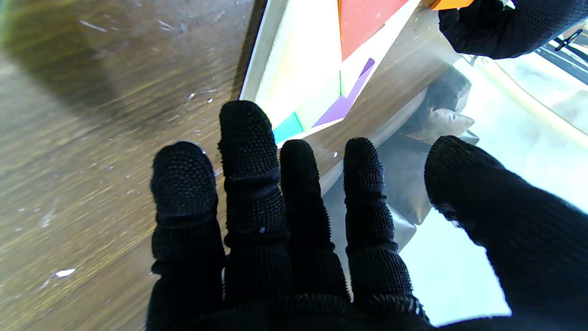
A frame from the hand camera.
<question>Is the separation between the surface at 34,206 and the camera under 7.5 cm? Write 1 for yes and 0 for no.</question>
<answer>0</answer>
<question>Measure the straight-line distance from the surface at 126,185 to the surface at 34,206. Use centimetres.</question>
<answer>roughly 3.6 cm</answer>
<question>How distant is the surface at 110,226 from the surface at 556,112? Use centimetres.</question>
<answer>roughly 125.2 cm</answer>
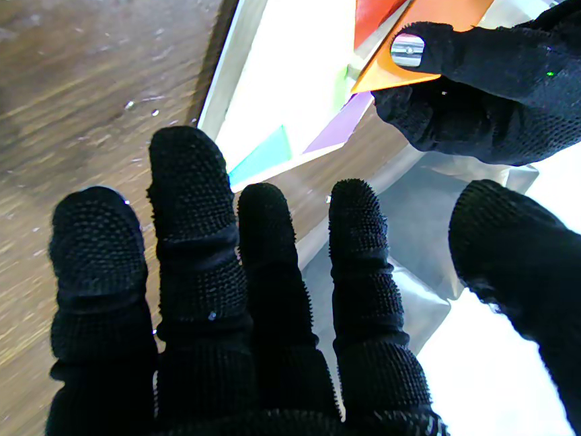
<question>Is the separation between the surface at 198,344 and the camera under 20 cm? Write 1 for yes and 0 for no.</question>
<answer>1</answer>
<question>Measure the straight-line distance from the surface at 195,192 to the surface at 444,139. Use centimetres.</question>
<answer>roughly 19.1 cm</answer>
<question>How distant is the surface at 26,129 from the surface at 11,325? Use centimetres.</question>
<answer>roughly 9.7 cm</answer>
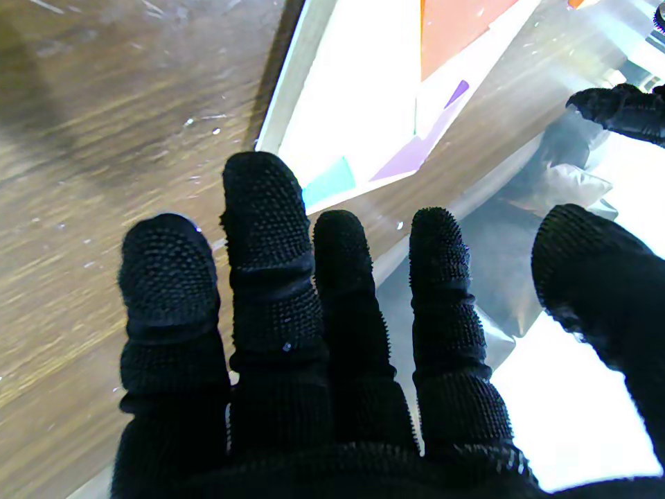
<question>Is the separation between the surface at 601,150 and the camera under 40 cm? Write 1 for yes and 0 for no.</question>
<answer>0</answer>
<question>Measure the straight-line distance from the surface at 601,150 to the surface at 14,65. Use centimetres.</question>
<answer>roughly 99.9 cm</answer>
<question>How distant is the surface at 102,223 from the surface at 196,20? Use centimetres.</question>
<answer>roughly 7.2 cm</answer>
